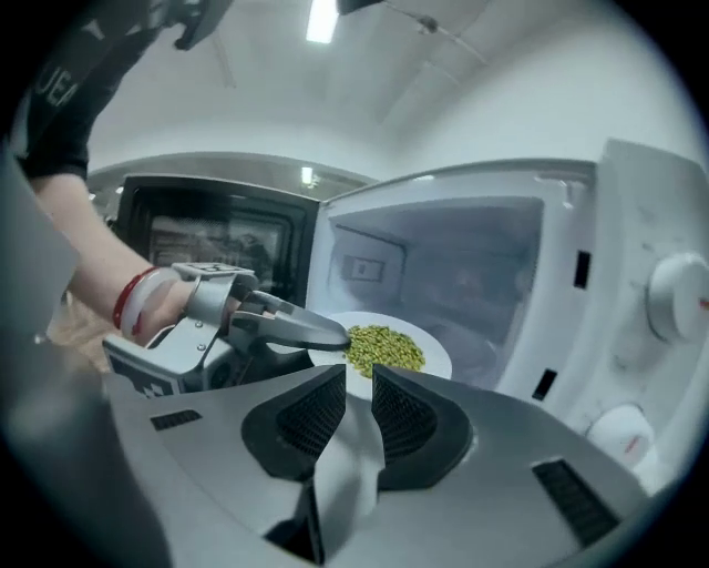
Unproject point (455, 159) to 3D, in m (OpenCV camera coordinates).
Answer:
(0.920, -1.131, 1.182)

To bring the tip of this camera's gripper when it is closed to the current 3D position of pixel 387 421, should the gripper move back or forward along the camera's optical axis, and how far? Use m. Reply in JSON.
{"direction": "back", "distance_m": 0.023}

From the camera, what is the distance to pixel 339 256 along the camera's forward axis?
13.22 inches

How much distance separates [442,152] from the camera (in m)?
1.336

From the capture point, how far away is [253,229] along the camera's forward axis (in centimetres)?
24.2

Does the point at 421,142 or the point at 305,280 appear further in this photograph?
the point at 421,142

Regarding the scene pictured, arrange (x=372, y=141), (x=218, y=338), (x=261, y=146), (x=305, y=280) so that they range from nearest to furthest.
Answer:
(x=218, y=338), (x=305, y=280), (x=261, y=146), (x=372, y=141)

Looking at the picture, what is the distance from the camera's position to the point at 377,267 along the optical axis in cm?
42.7

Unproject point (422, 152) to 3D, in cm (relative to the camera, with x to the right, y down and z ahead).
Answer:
(82.5, -159.2, 165.3)

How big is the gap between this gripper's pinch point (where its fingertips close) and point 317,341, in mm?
42

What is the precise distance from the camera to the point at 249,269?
253mm

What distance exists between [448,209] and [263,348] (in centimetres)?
21.2

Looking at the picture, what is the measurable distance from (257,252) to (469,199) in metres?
0.294

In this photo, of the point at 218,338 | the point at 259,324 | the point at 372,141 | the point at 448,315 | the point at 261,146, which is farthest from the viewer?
the point at 372,141

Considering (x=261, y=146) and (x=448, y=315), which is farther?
(x=261, y=146)

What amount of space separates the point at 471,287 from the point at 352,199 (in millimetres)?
300

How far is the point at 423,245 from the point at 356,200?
0.823ft

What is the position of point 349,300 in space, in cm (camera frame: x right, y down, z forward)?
(-1.2, 3.7, 36.3)

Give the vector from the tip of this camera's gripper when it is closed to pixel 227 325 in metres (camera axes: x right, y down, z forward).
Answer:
(-0.093, -0.020, 0.005)

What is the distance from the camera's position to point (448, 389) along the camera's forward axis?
2.59 inches

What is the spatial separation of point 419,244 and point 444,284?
4.65 inches

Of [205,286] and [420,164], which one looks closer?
[205,286]

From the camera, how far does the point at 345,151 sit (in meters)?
1.952

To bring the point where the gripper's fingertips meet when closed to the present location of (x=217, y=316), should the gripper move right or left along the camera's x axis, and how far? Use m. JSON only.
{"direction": "left", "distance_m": 0.092}

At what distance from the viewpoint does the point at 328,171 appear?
6.862ft

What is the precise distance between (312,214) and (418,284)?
311 mm

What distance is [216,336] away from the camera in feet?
0.310
